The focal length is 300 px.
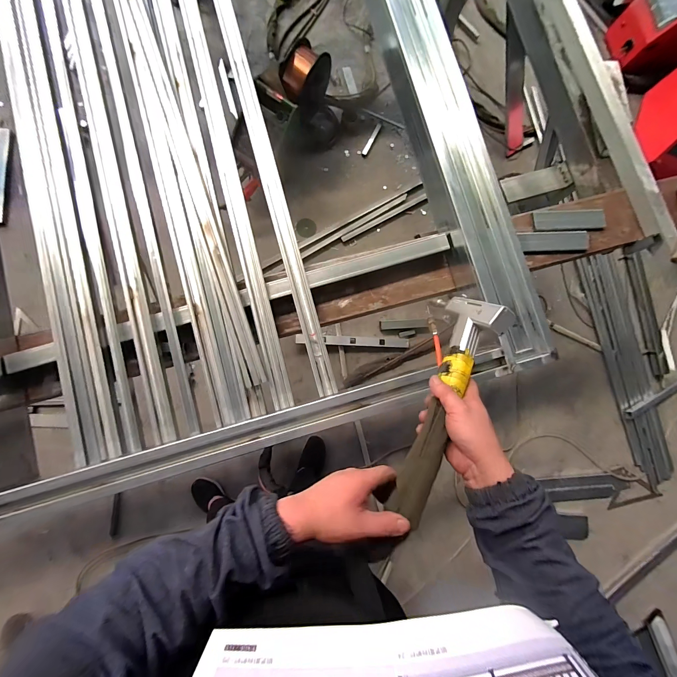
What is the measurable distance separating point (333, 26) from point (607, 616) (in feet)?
7.116

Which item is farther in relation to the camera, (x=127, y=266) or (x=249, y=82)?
(x=249, y=82)

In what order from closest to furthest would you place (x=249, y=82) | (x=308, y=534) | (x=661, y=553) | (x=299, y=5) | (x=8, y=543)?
(x=308, y=534)
(x=249, y=82)
(x=8, y=543)
(x=661, y=553)
(x=299, y=5)

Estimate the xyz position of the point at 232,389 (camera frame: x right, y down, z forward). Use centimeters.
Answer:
(-21.7, 10.5, 61.7)

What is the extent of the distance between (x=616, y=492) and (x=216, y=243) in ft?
6.157

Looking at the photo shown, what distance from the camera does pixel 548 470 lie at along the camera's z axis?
52.50 inches

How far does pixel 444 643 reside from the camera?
17.1 centimetres

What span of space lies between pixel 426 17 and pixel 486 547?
43.49 inches

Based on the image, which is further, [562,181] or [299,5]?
[299,5]

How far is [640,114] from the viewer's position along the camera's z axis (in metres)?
1.575

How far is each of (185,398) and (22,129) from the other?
67.6 cm

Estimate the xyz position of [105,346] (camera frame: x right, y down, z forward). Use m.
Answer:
(-0.469, 0.016, 0.606)

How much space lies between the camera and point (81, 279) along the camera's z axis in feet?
2.022

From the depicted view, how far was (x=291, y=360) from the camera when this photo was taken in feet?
4.111

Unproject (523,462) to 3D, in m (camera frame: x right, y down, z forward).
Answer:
(0.823, 0.554, 1.339)

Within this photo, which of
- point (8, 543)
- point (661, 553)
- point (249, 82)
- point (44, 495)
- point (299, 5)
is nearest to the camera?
point (44, 495)

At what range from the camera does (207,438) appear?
570 millimetres

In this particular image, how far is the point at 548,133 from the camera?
1.021 metres

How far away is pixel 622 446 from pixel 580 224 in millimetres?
1184

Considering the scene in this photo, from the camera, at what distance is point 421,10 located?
73.1cm

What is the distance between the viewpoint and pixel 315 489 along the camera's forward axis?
0.378 meters

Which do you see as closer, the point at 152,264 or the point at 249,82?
the point at 152,264

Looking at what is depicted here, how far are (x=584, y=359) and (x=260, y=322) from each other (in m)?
1.523
